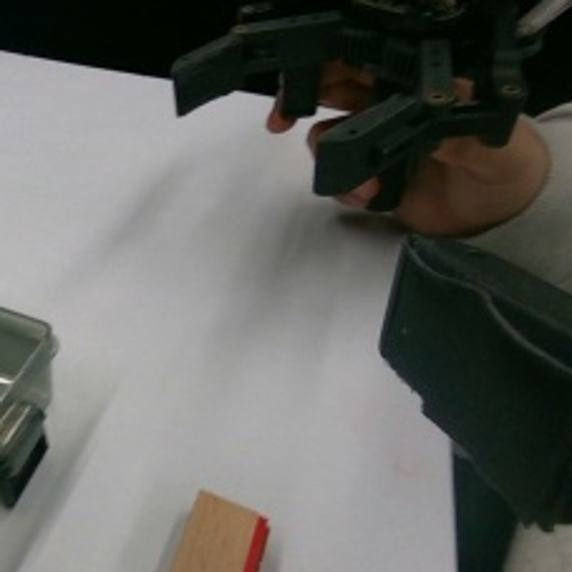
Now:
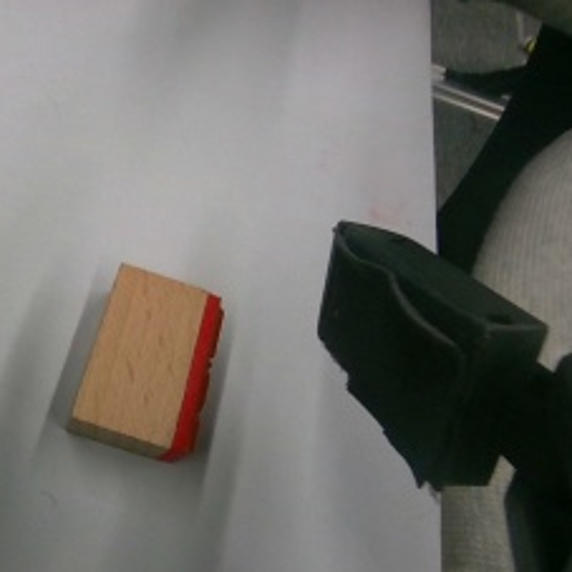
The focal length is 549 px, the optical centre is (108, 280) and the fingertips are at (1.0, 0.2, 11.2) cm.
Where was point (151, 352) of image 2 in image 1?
[217, 552]
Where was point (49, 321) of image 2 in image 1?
[150, 526]
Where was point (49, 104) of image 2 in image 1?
[156, 378]
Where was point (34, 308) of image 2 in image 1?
[141, 517]
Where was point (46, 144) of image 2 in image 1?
[154, 405]
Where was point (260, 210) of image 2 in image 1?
[303, 459]
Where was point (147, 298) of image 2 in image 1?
[216, 515]
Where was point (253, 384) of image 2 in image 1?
out of view
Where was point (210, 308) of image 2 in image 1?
[259, 526]
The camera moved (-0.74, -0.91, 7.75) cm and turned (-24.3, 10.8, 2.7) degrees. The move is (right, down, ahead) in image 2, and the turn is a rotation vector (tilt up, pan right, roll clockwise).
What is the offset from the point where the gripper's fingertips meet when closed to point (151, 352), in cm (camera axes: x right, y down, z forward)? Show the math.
Same point in image 1: (217, 552)
Lens distortion: small
Without the rotation = (217, 552) rotated by (24.3, -10.8, -2.7) degrees = (111, 294)
Disparity in y = 294 − 352 = -58 px
Pixels from centre = 294 − 280 = 14 px
Depth = (focal length × move down − pixels from centre × move ahead) ÷ disparity = (549 × (-0.91) − 14 × 7.75) ÷ (-58) = (-499.59 − 108.5) ÷ (-58) = -608.09 ÷ (-58) = 10.5 cm
Right of the camera = (x − centre x) × depth ÷ focal length = (151 − 108) × 10.5 ÷ 549 = 0.8 cm
Down from the camera = (y − centre y) × depth ÷ focal length = (352 − 280) × 10.5 ÷ 549 = 1.4 cm
Offset = (right, down, depth) − fingertips = (0.8, 1.4, 10.5) − (1.0, 0.2, 11.2) = (-0.2, 1.2, -0.7) cm
Between the fingers? yes
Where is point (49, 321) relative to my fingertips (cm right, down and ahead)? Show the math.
Same point in image 1: (150, 526)
Lens distortion: too large to triangulate
Estimated depth ≈ 12.8 cm
Right of the camera = (x − centre x) × depth ÷ focal length = (49 − 108) × 12.8 ÷ 549 = -1.4 cm
Down from the camera = (y − centre y) × depth ÷ focal length = (321 − 280) × 12.8 ÷ 549 = 1.0 cm
Offset = (right, down, depth) − fingertips = (-1.4, 1.0, 12.8) − (1.0, 0.2, 11.2) = (-2.4, 0.8, 1.6) cm
Between the fingers? maybe
